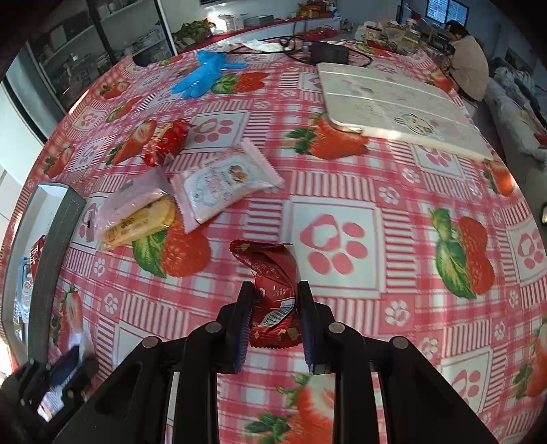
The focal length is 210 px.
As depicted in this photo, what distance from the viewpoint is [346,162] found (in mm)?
168

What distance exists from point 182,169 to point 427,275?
8.94 inches

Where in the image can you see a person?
[468,65]

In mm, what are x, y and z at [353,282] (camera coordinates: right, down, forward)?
(50, 32, 128)

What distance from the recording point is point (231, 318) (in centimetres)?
8.3

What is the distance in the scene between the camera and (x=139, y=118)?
24.1 centimetres

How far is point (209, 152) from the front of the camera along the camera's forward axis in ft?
0.61

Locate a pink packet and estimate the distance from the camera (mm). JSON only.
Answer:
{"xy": [133, 202], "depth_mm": 137}

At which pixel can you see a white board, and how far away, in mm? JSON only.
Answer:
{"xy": [393, 106], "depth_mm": 190}

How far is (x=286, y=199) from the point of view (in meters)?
0.16

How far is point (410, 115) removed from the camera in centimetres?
18.3

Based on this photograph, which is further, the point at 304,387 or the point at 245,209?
the point at 245,209

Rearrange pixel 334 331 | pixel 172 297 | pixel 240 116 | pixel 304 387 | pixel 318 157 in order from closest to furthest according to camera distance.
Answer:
1. pixel 334 331
2. pixel 304 387
3. pixel 172 297
4. pixel 318 157
5. pixel 240 116

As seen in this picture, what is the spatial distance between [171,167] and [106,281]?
12.7cm

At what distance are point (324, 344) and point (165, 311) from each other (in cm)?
11.4

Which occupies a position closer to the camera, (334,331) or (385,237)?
(334,331)

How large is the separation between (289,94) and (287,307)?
24.0 centimetres

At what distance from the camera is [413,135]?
0.17m

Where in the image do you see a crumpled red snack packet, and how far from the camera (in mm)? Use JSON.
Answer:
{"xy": [270, 273], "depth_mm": 113}

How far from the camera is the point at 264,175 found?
153 mm

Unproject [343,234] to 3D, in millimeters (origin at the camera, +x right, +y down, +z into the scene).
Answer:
(47, 1, 142)
